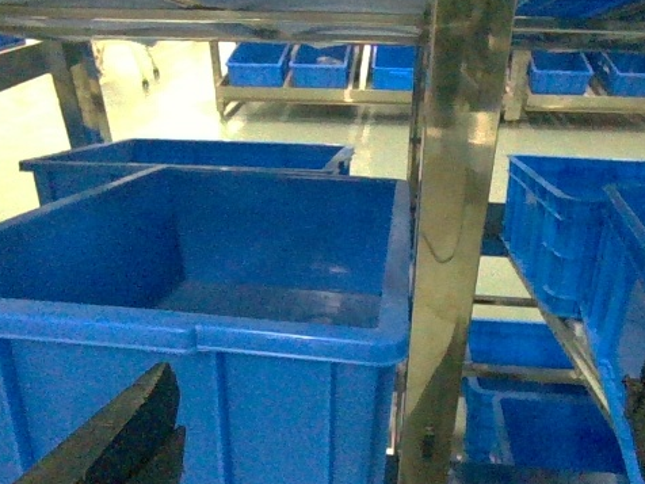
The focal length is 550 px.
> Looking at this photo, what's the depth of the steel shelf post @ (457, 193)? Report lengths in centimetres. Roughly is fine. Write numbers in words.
Thirty centimetres
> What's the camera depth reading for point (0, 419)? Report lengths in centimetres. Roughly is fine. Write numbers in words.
Thirty-six centimetres
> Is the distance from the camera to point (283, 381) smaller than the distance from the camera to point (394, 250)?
Yes
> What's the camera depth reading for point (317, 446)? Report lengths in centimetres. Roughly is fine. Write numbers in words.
Thirty-three centimetres
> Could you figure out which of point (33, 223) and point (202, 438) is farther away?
Point (33, 223)
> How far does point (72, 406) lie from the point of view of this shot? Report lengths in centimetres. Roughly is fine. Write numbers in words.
Thirty-five centimetres
